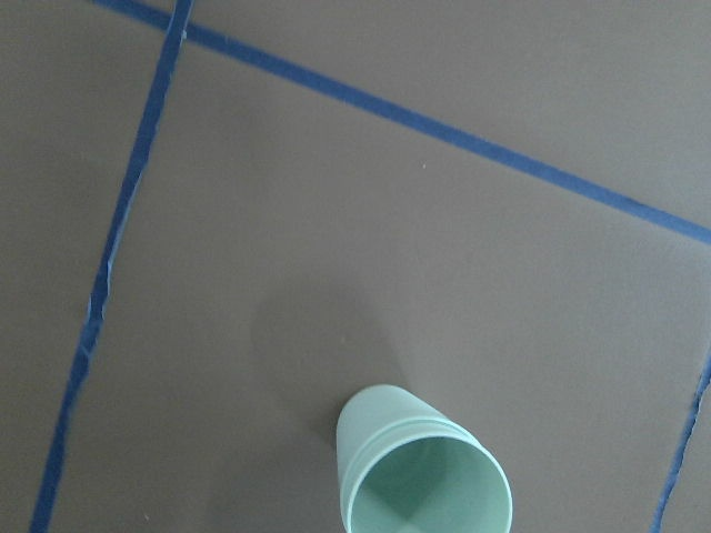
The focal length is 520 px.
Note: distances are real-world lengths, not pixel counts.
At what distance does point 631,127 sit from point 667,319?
126mm

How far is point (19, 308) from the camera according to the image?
27.3 centimetres

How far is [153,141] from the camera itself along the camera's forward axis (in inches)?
10.78

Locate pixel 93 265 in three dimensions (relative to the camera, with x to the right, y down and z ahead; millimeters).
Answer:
(-140, -1, 277)

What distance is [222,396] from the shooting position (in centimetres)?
29.6

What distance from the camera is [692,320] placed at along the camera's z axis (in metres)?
0.339

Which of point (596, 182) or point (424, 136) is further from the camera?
point (596, 182)

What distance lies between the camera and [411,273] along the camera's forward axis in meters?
0.305

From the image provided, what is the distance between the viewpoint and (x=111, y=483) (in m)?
0.292

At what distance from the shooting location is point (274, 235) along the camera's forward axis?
0.290 m

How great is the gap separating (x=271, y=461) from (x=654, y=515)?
267 millimetres

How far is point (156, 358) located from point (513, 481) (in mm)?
235

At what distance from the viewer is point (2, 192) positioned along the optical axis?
0.869 ft

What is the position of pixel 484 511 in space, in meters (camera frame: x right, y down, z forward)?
(0.064, 0.121, 0.257)

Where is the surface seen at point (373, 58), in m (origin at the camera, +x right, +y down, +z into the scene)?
(0.010, -0.117, 0.286)

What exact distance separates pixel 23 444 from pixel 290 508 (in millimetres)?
153

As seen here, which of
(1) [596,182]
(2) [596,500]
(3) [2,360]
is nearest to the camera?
(3) [2,360]

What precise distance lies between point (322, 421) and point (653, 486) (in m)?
0.235

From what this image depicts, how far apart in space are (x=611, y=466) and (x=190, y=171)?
12.79 inches

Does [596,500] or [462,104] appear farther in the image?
[596,500]

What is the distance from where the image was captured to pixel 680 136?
0.322 m

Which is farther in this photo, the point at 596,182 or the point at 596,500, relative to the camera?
the point at 596,500

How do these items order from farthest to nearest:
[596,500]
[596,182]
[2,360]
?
[596,500] → [596,182] → [2,360]
